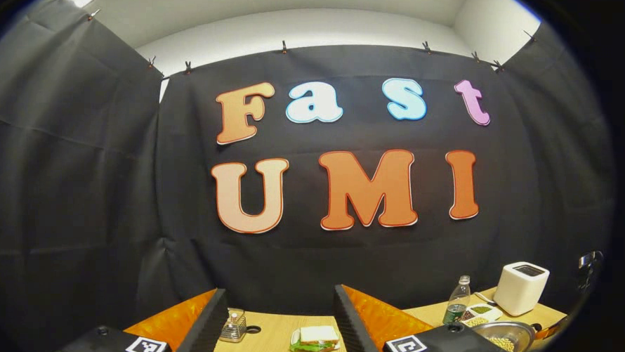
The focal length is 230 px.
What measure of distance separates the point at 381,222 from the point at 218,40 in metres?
1.699

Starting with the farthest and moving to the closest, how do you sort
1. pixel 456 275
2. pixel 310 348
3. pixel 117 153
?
pixel 456 275 → pixel 117 153 → pixel 310 348

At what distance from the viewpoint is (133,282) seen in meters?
0.515

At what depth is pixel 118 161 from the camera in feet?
1.878

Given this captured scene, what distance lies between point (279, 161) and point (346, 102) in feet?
1.288

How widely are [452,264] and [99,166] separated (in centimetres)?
135.7

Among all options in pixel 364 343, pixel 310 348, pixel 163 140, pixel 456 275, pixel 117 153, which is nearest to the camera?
pixel 364 343

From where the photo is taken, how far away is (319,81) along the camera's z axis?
916 mm

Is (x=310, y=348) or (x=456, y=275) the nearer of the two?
(x=310, y=348)

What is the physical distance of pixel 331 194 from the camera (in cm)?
80.0

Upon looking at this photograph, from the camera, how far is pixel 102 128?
19.49 inches

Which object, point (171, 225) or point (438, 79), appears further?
point (438, 79)

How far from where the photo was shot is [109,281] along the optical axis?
406 mm

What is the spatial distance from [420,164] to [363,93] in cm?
40.4

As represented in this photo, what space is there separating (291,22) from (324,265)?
171.9 cm

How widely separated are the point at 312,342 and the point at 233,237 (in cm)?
53.8

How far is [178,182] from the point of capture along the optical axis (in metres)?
0.843

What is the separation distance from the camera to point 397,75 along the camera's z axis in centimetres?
89.6

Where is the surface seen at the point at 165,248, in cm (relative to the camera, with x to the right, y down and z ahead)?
(-61.6, 34.7, 75.6)

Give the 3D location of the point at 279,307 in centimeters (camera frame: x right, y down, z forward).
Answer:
(-10.8, 58.5, 73.7)

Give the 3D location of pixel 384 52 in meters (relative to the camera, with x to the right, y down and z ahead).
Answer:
(0.389, -0.702, 0.932)

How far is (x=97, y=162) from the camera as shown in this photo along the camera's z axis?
18.53 inches

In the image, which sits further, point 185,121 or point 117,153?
point 185,121
